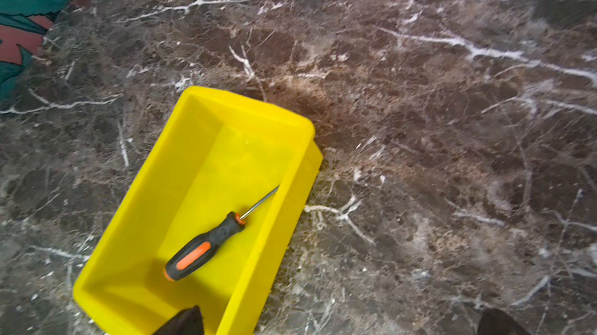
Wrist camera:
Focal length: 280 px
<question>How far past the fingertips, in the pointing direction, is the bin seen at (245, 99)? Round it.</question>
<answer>24 cm.</answer>
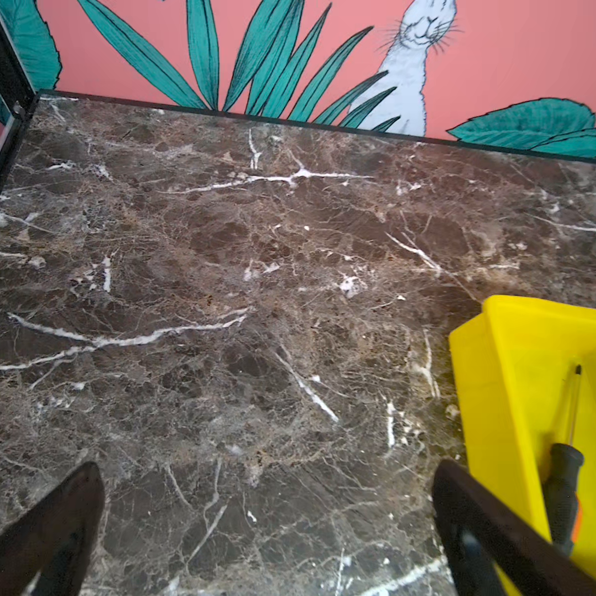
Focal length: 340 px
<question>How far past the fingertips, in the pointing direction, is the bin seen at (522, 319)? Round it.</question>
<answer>22 cm.</answer>
